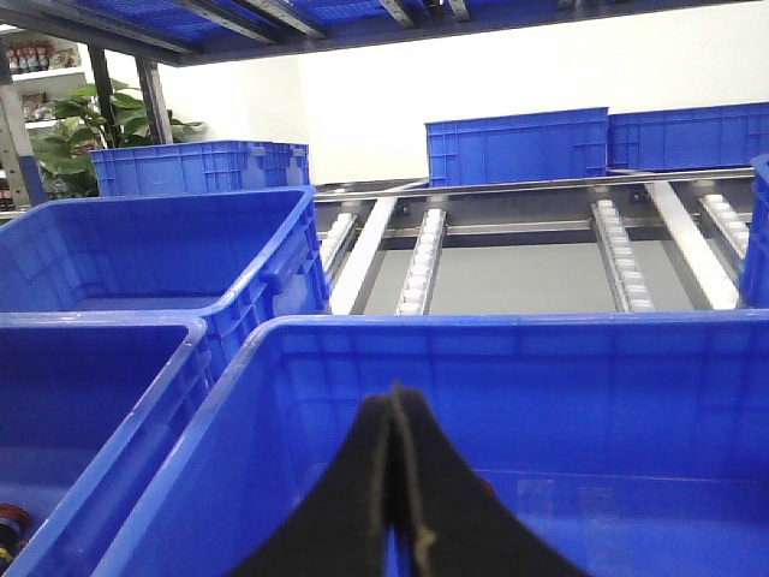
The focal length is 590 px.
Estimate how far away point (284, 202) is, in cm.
78.9
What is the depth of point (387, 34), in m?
1.885
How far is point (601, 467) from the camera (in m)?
0.495
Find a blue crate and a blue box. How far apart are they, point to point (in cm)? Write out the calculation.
Blue crate: at (548, 144), depth ≈ 134.6 cm
Blue box: at (220, 165), depth ≈ 155.2 cm
Difference across the image ≈ 80.6 cm
Depth difference = 155.2 − 134.6 = 20.6 cm
Total distance = √(difference across the image² + depth difference²) = √(80.6² + 20.6²) = 83.2 cm
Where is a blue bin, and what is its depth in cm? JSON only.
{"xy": [100, 393], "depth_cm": 56.9}
